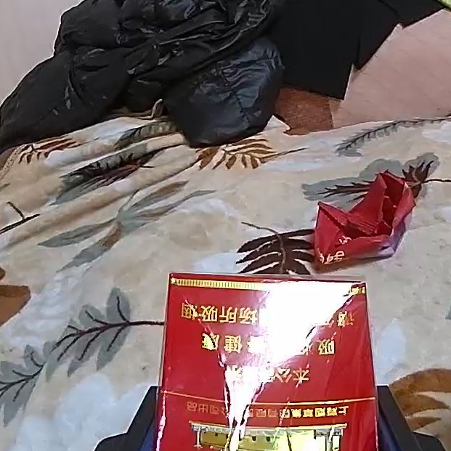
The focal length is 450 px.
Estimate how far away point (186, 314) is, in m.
0.114
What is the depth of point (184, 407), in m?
0.102
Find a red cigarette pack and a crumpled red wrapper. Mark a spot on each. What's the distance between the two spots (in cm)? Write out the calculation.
Red cigarette pack: pixel (266, 386), depth ≈ 10.6 cm
Crumpled red wrapper: pixel (364, 223), depth ≈ 31.5 cm
Difference in the image plane ≈ 9.6 cm
Depth difference = 31.5 − 10.6 = 20.9 cm
Total distance = √(difference in the image plane² + depth difference²) = √(9.6² + 20.9²) = 23.0 cm
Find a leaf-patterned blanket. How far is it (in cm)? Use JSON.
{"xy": [19, 263], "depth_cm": 37.9}
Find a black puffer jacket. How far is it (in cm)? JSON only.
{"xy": [164, 45], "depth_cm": 55.3}
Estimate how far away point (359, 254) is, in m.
0.314
